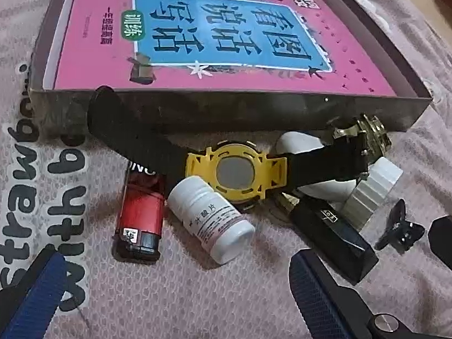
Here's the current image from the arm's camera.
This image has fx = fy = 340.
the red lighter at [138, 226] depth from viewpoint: 179 mm
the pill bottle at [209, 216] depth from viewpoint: 173 mm
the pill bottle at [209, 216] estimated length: 50 mm
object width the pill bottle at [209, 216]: 25 mm
